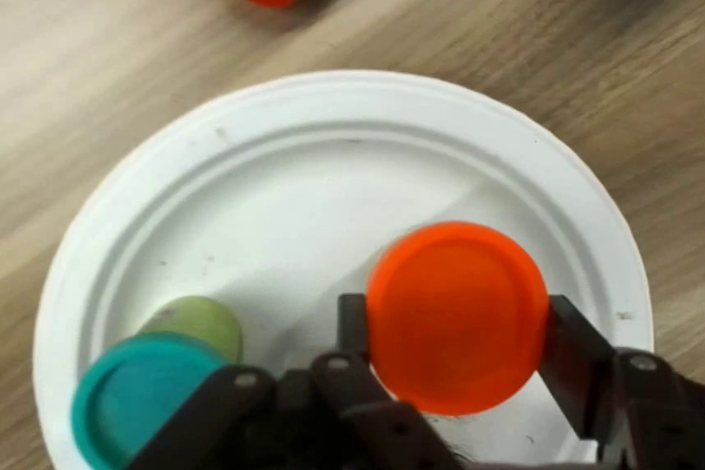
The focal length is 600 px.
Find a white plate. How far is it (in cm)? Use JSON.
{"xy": [248, 213], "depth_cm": 21.3}
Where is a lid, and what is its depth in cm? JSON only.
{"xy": [457, 288], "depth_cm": 15.8}
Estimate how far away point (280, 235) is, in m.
0.22
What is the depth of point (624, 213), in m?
0.23
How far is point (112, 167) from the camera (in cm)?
20.7
